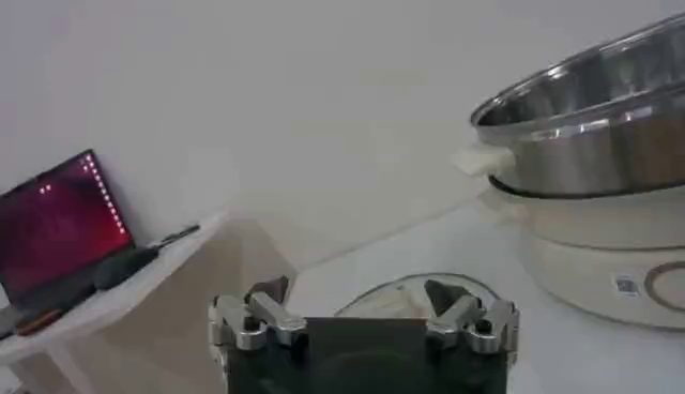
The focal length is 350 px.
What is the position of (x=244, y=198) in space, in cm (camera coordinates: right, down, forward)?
(-21.1, 0.2, 78.1)

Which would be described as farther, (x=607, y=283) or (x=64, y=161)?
(x=64, y=161)

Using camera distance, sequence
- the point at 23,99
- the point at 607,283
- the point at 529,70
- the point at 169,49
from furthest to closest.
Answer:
the point at 23,99
the point at 169,49
the point at 529,70
the point at 607,283

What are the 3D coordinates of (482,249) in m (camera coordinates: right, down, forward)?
(0.229, 0.084, 0.568)

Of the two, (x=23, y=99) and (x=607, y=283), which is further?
(x=23, y=99)

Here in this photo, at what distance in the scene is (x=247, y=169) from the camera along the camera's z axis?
758 mm

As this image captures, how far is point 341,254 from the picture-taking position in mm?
808

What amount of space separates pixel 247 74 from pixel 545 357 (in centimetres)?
65.5

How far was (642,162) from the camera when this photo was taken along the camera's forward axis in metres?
0.25

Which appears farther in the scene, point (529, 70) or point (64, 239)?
point (64, 239)

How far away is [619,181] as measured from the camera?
26.4cm

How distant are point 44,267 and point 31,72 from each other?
43.1cm

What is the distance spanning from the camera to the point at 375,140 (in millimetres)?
715

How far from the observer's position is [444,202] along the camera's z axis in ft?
2.44

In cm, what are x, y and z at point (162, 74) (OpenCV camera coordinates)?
(-35.8, -24.8, 70.7)

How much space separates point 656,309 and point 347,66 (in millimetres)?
569

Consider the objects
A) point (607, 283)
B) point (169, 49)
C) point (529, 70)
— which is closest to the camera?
point (607, 283)

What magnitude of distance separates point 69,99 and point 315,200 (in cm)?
56.2

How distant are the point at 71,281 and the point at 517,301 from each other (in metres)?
0.81

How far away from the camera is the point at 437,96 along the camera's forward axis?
674 mm

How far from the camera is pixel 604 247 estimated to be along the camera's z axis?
303 millimetres

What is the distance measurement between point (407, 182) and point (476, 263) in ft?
0.81

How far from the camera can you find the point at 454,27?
0.63 metres
